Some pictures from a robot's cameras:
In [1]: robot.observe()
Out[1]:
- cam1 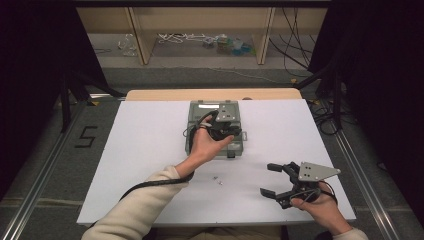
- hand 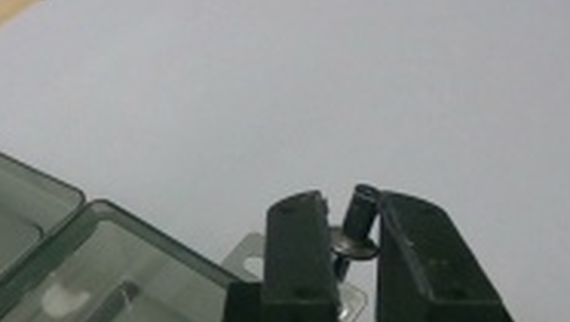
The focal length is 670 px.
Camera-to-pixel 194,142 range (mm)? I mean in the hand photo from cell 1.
It's 275 mm away.
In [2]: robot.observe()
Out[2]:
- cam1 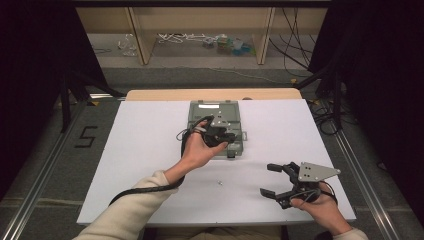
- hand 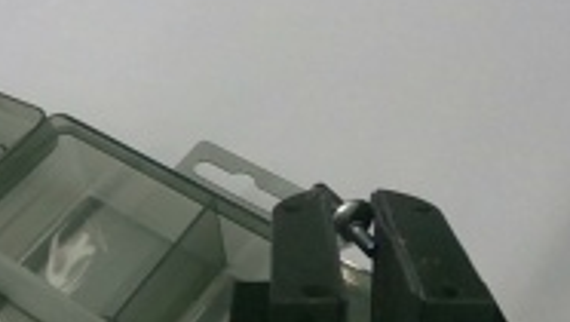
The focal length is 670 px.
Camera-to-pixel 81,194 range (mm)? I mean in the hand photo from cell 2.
Looks like 241 mm.
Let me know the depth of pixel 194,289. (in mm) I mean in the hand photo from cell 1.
That's 197 mm.
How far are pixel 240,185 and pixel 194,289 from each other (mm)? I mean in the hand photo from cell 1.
Roughly 69 mm in a straight line.
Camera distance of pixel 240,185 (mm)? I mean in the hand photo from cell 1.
Somewhere near 259 mm.
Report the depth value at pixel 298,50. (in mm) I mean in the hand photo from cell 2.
I'd say 295 mm.
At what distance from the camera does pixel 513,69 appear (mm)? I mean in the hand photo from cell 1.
300 mm or so.
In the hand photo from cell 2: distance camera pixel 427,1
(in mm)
It's about 314 mm away.
